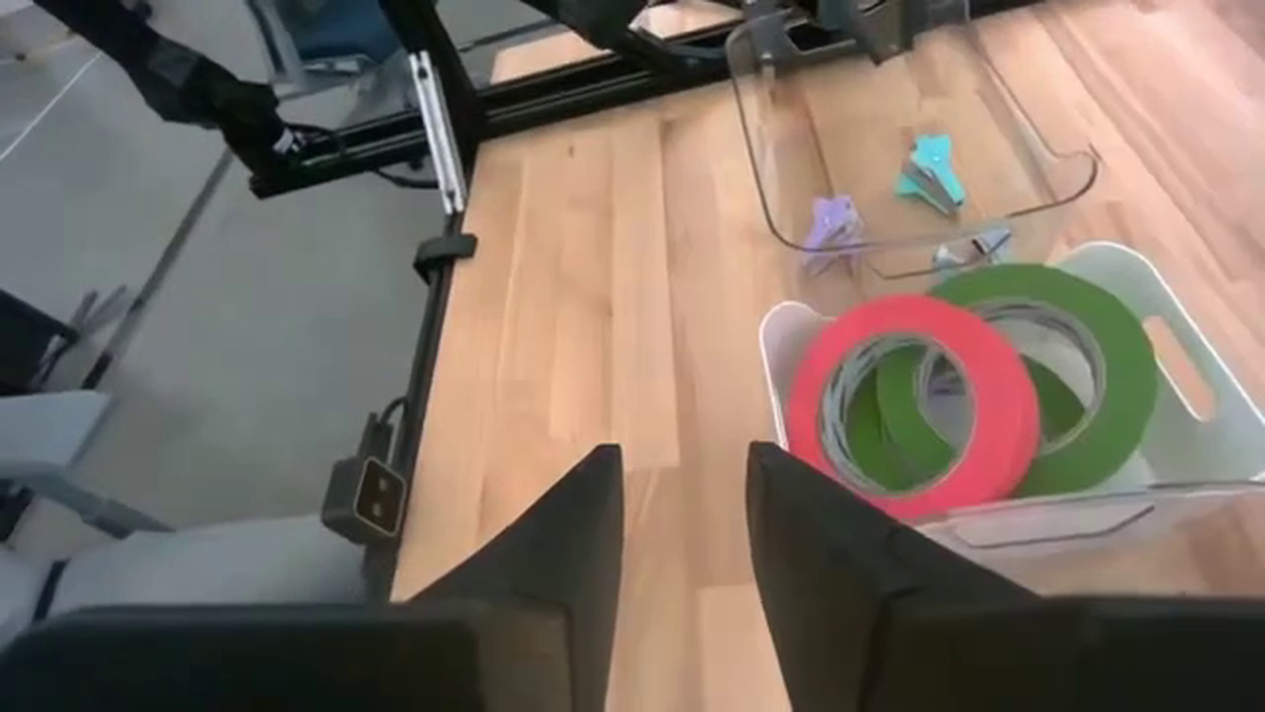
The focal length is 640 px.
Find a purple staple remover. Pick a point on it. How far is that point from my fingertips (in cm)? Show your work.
Where the fingertips would meet: pixel (689, 471), depth ≈ 10.9 cm
Purple staple remover: pixel (837, 218), depth ≈ 44.1 cm
Forward = object depth - fingertip depth = 44.1 - 10.9 = 33.2 cm
Right of the fingertips ≈ 13.4 cm
Down from the fingertips ≈ -11.7 cm
Straight-line distance = √(forward² + right² + down²) = √(33.2² + 13.4² + (-11.7)²) = 37.7 cm
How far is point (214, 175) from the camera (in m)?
2.752
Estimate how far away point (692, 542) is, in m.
0.382
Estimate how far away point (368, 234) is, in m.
2.161
